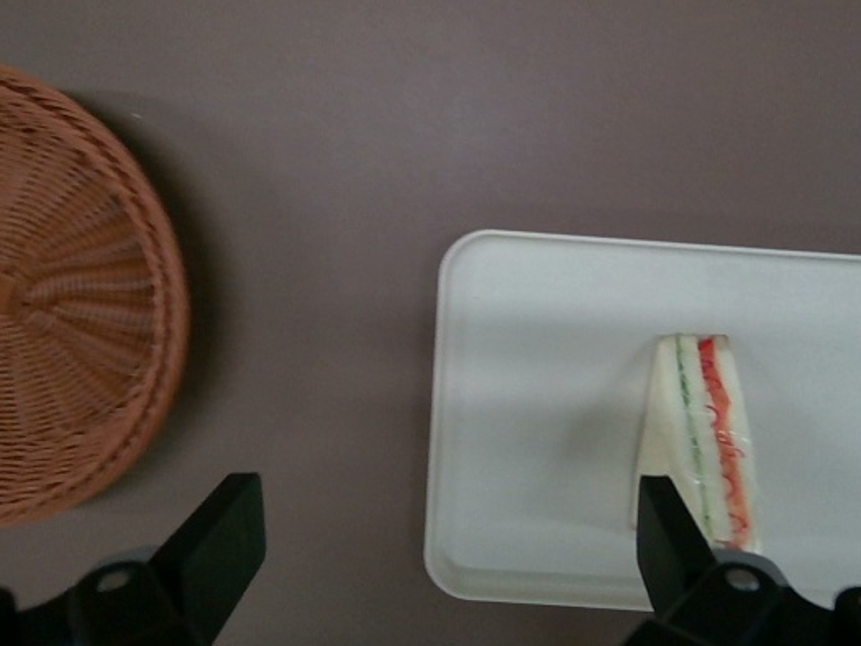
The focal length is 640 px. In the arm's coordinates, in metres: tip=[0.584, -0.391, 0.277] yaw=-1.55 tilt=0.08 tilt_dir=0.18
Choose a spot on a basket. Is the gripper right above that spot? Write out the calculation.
Basket: pixel (64, 312)
Spot straight below the gripper: (488, 319)
Gap right in the picture ≈ -0.285 m
Gap up in the picture ≈ 0.010 m
Picture right, in the arm's axes = (cos(yaw), sin(yaw)) = (cos(-1.55), sin(-1.55)) = (0.021, -1.000)
Picture up, in the arm's axes = (-sin(yaw), cos(yaw)) = (1.000, 0.021)
Move = gap right × picture right + gap up × picture up = -0.285 × (0.021, -1.000) + 0.010 × (1.000, 0.021) = (0.004, 0.285) m
New position = tip + move = (0.584, -0.391) + (0.004, 0.285) = (0.588, -0.106) m
Length of the move = √(0.004² + 0.285²) = 0.285 m
Lined up (within 0.02 m)? 0.285 ≥ 0.02, so no
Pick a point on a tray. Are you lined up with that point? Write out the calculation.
Tray: pixel (532, 369)
Spot straight below the gripper: (488, 319)
Gap right in the picture ≈ 0.030 m
Gap up in the picture ≈ -0.036 m
Picture right, in the arm's axes = (cos(yaw), sin(yaw)) = (cos(-1.55), sin(-1.55)) = (0.021, -1.000)
Picture up, in the arm's axes = (-sin(yaw), cos(yaw)) = (1.000, 0.021)
Move = gap right × picture right + gap up × picture up = 0.030 × (0.021, -1.000) + (-0.036) × (1.000, 0.021) = (-0.035, -0.031) m
New position = tip + move = (0.584, -0.391) + (-0.035, -0.031) = (0.549, -0.422) m
Length of the move = √((-0.035)² + (-0.031)²) = 0.047 m
Lined up (within 0.02 m)? 0.047 ≥ 0.02, so no
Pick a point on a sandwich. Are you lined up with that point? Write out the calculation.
Sandwich: pixel (707, 435)
Spot straight below the gripper: (488, 319)
Gap right in the picture ≈ 0.135 m
Gap up in the picture ≈ -0.064 m
Picture right, in the arm's axes = (cos(yaw), sin(yaw)) = (cos(-1.55), sin(-1.55)) = (0.021, -1.000)
Picture up, in the arm's axes = (-sin(yaw), cos(yaw)) = (1.000, 0.021)
Move = gap right × picture right + gap up × picture up = 0.135 × (0.021, -1.000) + (-0.064) × (1.000, 0.021) = (-0.061, -0.136) m
New position = tip + move = (0.584, -0.391) + (-0.061, -0.136) = (0.523, -0.527) m
Length of the move = √((-0.061)² + (-0.136)²) = 0.149 m
Lined up (within 0.02 m)? 0.149 ≥ 0.02, so no
